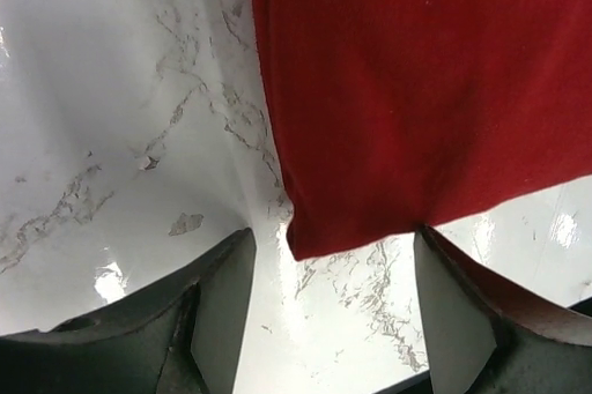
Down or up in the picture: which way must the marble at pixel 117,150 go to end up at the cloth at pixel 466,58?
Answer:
up
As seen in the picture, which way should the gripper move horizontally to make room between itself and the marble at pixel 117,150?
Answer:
right
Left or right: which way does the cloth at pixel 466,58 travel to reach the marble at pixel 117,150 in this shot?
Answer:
left
